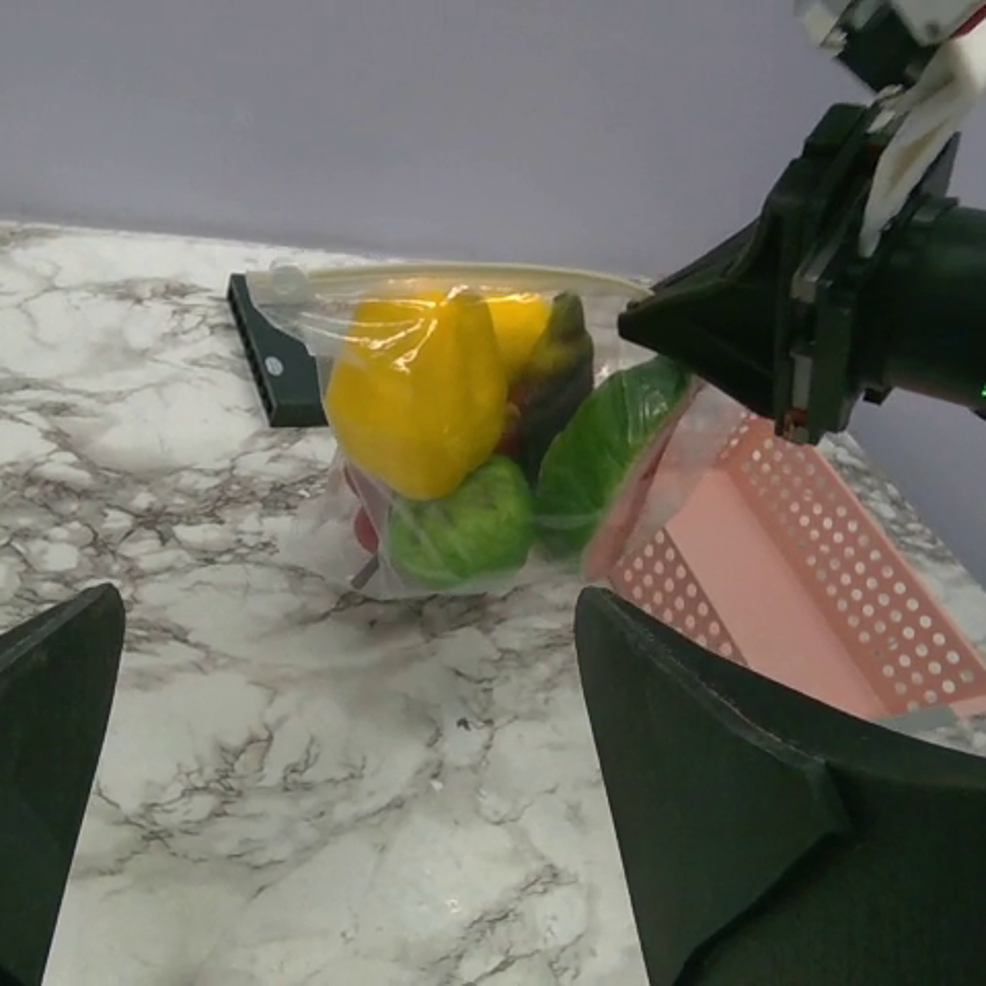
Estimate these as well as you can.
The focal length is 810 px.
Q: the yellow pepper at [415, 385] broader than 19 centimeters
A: No.
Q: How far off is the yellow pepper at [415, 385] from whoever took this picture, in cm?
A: 32.0
